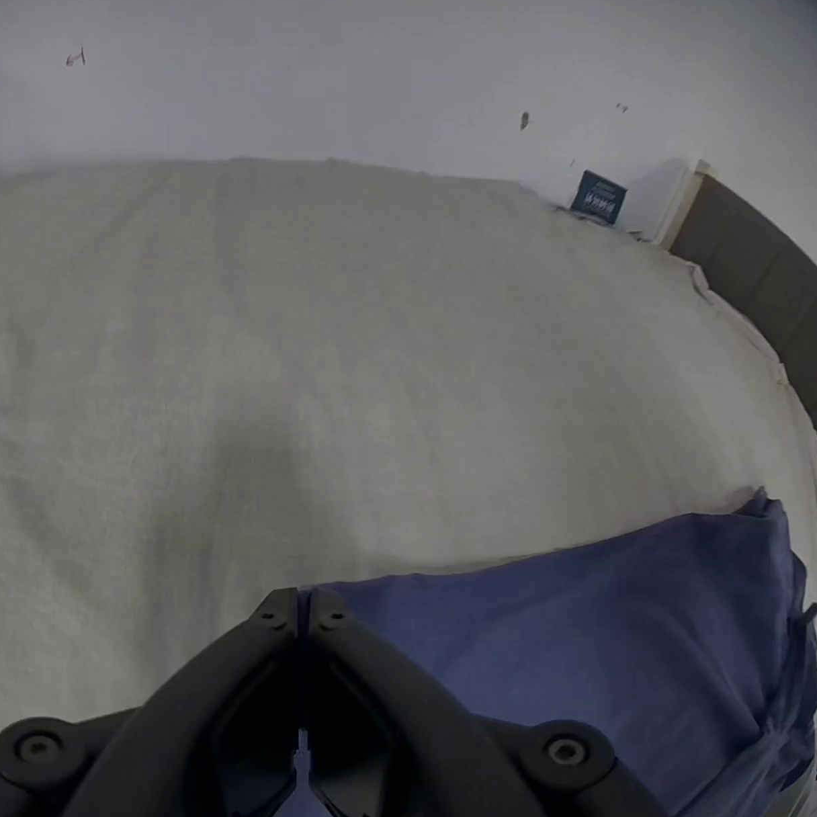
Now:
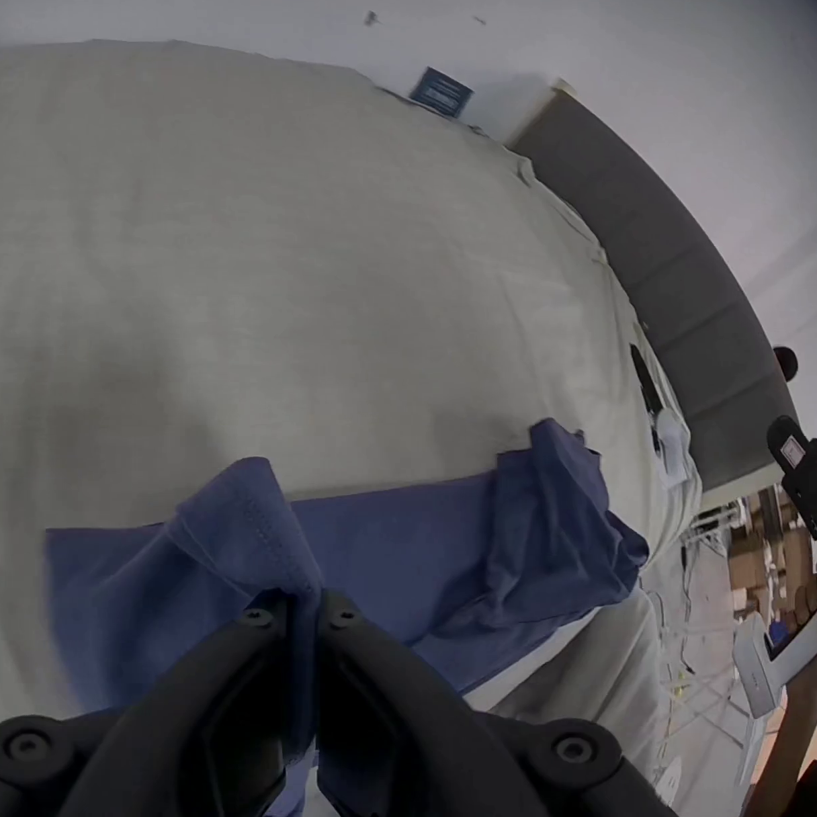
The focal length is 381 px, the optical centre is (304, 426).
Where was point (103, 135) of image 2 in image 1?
[336, 329]
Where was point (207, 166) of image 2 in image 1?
[492, 390]
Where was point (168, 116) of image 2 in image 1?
[402, 291]
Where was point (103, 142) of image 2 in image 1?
[341, 343]
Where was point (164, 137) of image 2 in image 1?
[419, 334]
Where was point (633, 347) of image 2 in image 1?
out of view
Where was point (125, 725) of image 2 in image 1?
on the gripper
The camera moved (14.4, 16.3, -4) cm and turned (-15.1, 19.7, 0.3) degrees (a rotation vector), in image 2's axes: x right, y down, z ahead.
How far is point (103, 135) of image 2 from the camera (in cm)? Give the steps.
In image 1: (336, 329)
Lens distortion: too large to triangulate
Depth ~ 29.0 cm
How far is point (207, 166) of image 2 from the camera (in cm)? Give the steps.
In image 1: (492, 390)
Lens distortion: too large to triangulate
Depth ~ 32.0 cm
